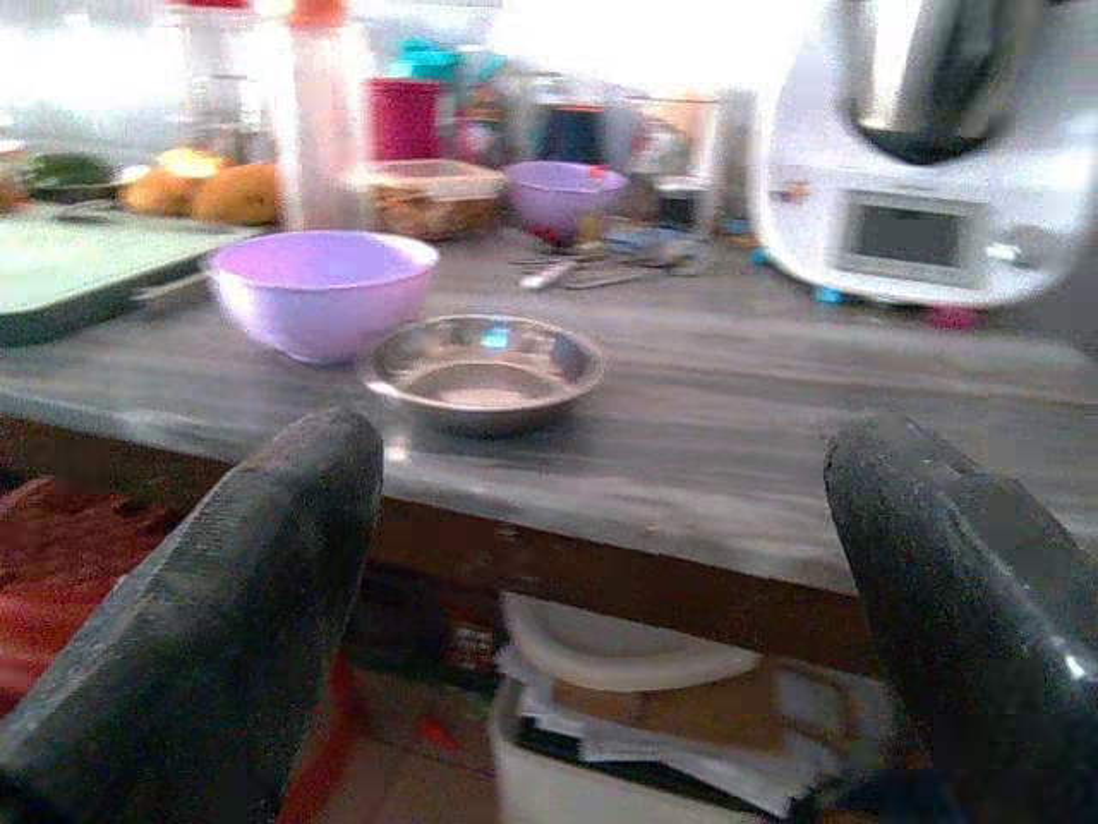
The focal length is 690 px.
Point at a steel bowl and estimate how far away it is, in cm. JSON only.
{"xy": [484, 364], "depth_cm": 41.7}
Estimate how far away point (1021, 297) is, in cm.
59.0
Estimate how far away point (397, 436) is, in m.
0.351
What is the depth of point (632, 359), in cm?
44.3
